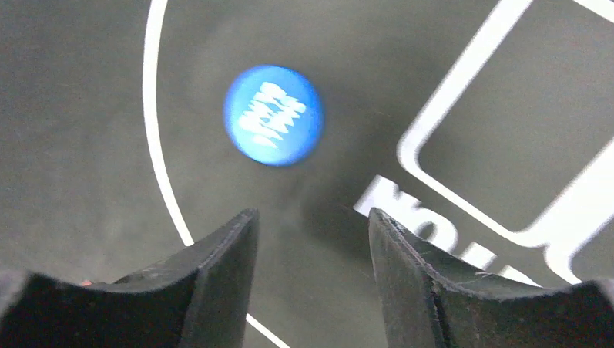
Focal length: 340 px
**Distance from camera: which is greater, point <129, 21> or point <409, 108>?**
point <129, 21>

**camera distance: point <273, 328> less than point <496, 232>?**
nope

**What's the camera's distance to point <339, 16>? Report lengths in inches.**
5.9in

